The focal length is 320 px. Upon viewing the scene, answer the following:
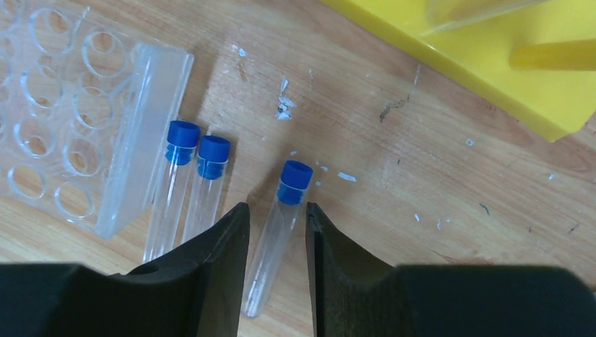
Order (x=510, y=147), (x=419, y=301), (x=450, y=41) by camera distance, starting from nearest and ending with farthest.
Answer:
(x=419, y=301) < (x=450, y=41) < (x=510, y=147)

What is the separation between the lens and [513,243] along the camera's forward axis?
0.152 meters

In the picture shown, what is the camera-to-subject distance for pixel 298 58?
0.133 m

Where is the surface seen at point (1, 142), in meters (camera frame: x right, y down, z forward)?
(-0.141, -0.013, 0.149)

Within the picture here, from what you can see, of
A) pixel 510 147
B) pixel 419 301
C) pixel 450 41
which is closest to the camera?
pixel 419 301

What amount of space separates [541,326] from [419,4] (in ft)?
0.363

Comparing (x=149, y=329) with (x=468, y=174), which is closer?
(x=149, y=329)

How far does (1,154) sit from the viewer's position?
0.151 metres

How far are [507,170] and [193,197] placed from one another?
0.464 feet

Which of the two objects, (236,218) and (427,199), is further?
(427,199)

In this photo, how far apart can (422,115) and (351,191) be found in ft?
0.147

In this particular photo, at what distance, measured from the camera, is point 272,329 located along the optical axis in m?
0.173

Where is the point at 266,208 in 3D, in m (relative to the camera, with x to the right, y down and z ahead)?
(-0.015, 0.019, 0.153)

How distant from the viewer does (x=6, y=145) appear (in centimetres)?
14.9

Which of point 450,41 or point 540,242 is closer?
point 450,41

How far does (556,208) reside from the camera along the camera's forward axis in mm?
146

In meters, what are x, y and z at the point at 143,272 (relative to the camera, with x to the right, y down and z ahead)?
(-0.034, 0.023, 0.071)

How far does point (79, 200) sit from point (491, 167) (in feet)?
0.636

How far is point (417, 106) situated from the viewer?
0.136m

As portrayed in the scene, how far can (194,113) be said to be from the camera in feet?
0.465

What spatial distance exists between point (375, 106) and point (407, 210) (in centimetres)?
5.0

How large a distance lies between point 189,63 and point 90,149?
0.064 metres

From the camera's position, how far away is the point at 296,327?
172 mm
